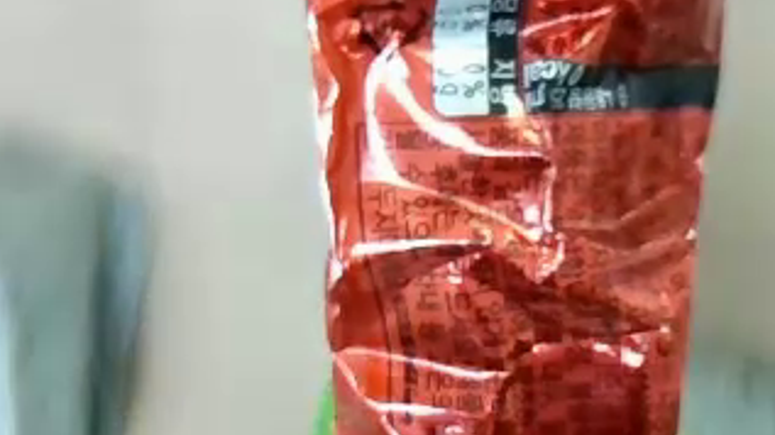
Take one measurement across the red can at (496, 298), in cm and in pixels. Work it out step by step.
True span ≈ 4.3 cm
Edges: (328, 298), (690, 298)
Span in pixels = 690 − 328 = 362 px
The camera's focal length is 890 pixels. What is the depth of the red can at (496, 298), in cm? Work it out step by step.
Depth = focal length × true span ÷ span in pixels = 890 × 4.3 ÷ 362 = 10.6 cm
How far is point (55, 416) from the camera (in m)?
0.306
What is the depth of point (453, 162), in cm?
9.6
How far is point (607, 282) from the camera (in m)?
0.100
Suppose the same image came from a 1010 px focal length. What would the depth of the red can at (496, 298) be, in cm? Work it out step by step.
Depth = focal length × true span ÷ span in pixels = 1010 × 4.3 ÷ 362 = 12.0 cm
